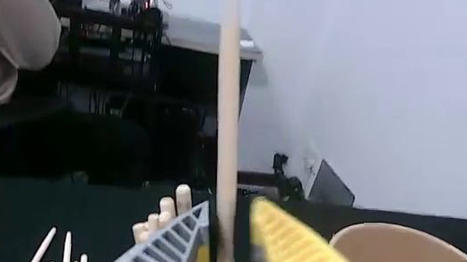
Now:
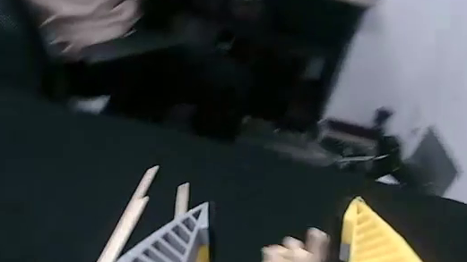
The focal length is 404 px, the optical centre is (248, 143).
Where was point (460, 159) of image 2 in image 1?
[354, 187]
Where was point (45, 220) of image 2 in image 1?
out of view
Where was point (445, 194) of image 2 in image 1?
hidden
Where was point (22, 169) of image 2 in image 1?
out of view
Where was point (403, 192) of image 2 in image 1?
[307, 209]
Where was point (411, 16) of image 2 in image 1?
[291, 67]
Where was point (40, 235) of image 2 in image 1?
out of view
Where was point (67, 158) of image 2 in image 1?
out of view
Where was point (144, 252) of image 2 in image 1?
on the gripper
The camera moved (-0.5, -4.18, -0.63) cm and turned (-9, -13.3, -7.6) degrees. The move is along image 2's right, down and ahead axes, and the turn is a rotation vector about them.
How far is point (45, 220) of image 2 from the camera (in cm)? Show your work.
In image 1: out of view, so can't triangulate
Estimated depth ≈ 38.3 cm
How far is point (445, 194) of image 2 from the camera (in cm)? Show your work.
In image 1: hidden, so can't triangulate
Estimated depth ≈ 131.5 cm
